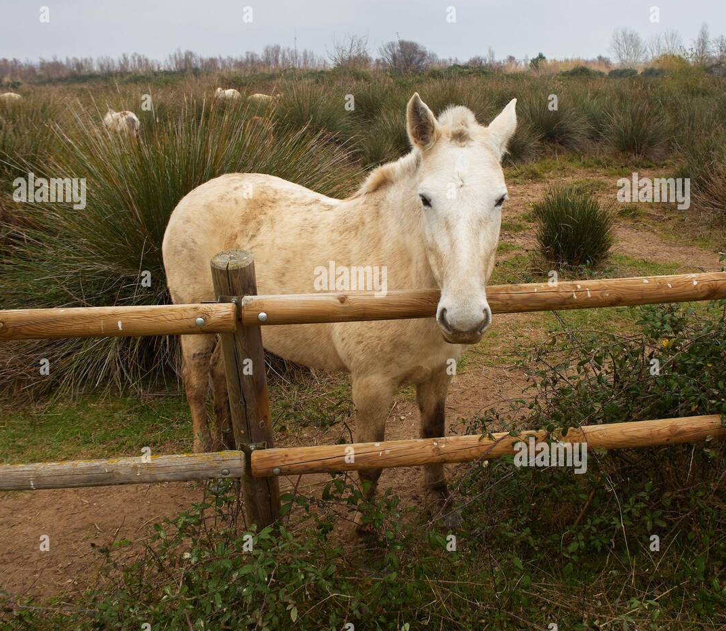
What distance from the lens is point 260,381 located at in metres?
2.48

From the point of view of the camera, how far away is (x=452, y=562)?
262cm

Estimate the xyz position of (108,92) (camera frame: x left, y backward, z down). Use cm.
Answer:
(562, -1239, -492)

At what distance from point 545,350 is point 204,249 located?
6.95ft

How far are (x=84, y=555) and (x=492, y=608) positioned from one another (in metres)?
2.25

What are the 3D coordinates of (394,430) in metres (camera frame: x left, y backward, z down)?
(-0.24, -4.41, 0.88)

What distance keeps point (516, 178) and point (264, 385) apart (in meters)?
9.33

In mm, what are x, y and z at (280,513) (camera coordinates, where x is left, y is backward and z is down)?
(367, -2519, 876)

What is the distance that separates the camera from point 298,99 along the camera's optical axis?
9.63 m

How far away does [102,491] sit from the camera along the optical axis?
3826 mm

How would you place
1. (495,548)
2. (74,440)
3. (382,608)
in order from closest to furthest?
1. (382,608)
2. (495,548)
3. (74,440)

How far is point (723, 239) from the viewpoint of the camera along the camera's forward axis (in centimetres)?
782

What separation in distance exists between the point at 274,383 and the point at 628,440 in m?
3.08

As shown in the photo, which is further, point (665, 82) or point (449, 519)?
point (665, 82)

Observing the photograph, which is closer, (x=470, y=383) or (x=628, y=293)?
(x=628, y=293)

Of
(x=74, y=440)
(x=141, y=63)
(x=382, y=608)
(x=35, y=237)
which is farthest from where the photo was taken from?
(x=141, y=63)

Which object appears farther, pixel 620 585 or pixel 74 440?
pixel 74 440

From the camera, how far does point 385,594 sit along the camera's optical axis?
2385 mm

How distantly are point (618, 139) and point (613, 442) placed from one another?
10.9 metres

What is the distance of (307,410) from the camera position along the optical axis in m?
4.49

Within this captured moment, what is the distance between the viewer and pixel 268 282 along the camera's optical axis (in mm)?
3259

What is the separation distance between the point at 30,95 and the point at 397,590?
10.5 m

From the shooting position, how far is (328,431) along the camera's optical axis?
14.1 feet
